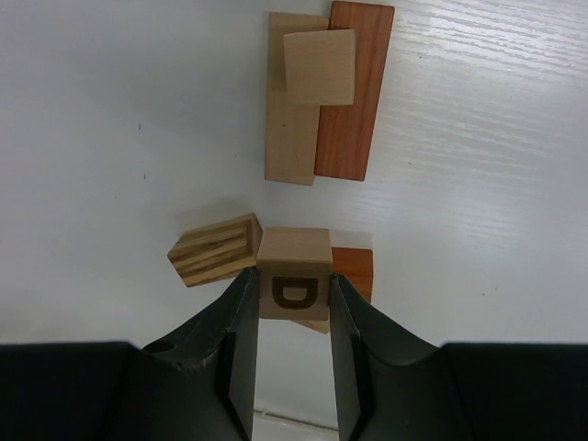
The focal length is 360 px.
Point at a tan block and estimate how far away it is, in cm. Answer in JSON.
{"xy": [211, 253], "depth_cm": 23.8}
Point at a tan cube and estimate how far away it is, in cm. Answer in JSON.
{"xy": [295, 256], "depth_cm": 14.0}
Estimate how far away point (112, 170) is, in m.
0.251
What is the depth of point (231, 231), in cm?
23.8
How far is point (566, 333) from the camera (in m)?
0.262
